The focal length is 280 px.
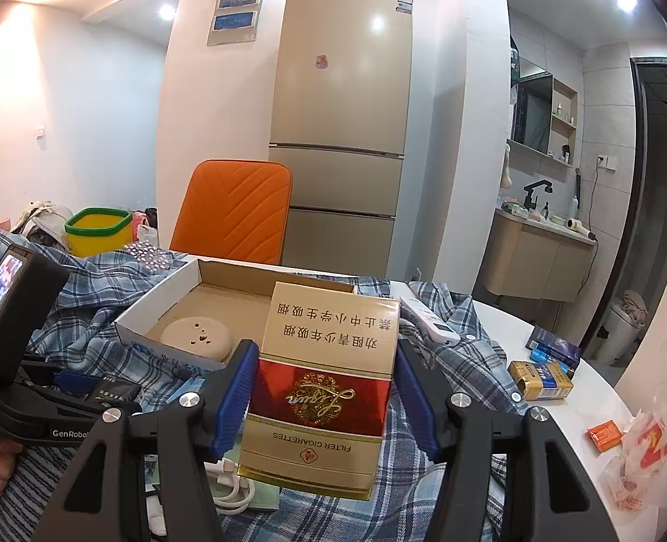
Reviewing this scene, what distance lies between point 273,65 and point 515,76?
128.7 cm

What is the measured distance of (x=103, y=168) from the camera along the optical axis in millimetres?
2066

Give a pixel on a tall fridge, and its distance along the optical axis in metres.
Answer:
(343,99), 0.917 metres

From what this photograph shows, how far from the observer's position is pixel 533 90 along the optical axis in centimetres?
125.5

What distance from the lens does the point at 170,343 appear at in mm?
251

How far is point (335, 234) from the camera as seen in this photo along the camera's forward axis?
1.127 meters

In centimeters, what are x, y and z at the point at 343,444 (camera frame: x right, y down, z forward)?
(0.5, 6.9, 9.8)

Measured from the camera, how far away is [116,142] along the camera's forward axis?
2.119 meters

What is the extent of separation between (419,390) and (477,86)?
4.330 ft

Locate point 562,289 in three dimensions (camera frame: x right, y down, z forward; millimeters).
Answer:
(1355, 107, 1260)

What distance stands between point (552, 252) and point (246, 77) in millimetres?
1950

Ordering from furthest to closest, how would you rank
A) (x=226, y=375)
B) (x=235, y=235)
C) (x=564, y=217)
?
(x=564, y=217)
(x=235, y=235)
(x=226, y=375)

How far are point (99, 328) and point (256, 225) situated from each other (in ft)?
1.509

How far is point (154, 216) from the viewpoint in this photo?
8.069 ft

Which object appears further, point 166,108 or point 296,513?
point 166,108

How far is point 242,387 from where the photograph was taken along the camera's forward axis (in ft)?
0.306

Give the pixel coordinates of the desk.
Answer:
(568, 402)

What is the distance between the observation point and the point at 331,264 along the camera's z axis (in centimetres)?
117.9

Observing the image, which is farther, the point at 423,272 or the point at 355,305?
the point at 423,272

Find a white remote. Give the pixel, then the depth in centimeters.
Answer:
(430,317), 34.6 centimeters
